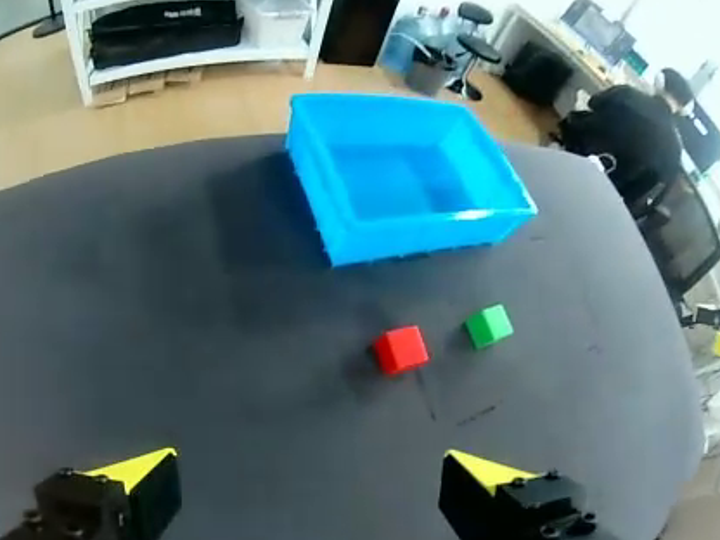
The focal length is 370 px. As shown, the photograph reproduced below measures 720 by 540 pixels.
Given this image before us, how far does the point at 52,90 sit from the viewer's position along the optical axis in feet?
3.99

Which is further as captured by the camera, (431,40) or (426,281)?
(431,40)

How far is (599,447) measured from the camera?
33.2cm

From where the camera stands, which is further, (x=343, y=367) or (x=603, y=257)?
(x=603, y=257)

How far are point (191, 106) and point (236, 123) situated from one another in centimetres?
24.1

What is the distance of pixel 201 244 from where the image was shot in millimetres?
298

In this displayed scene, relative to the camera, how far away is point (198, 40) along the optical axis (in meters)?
1.31

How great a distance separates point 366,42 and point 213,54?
83.5 cm

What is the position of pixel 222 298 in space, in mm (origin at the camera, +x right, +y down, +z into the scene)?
(-111, 22, 280)

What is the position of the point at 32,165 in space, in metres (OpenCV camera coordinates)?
(-1.289, -0.502, 0.991)

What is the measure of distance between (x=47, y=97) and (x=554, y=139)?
3.12 meters

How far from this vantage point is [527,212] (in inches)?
13.77

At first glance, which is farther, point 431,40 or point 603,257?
point 431,40

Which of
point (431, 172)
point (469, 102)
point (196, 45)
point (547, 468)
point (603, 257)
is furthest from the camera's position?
point (469, 102)

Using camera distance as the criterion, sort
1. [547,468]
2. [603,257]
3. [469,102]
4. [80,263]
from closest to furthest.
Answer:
[80,263]
[547,468]
[603,257]
[469,102]

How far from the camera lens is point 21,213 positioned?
248 mm

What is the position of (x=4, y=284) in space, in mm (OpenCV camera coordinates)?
(-316, -2, 211)

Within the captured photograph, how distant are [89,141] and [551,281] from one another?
1600mm

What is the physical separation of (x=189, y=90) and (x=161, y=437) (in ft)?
5.42

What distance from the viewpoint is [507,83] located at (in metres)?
2.44

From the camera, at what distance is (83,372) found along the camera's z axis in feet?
0.69

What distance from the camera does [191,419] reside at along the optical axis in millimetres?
227

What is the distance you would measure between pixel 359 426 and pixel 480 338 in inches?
5.61
